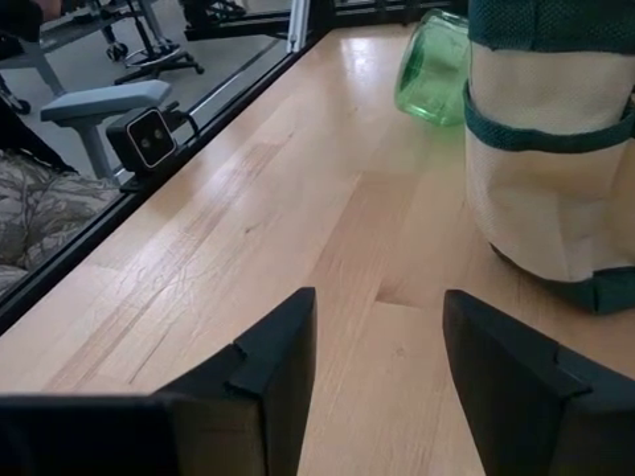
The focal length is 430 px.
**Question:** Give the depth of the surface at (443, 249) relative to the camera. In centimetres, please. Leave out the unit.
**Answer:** 26.3

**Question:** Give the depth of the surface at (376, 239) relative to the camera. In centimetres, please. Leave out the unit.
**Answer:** 28.2

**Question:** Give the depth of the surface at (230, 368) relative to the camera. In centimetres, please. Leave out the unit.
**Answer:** 6.7

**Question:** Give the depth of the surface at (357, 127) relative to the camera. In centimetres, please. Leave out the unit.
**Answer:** 40.9

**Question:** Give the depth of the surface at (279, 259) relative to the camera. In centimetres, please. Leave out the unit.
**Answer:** 28.7

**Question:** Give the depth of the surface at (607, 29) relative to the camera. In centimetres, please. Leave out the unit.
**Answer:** 13.0

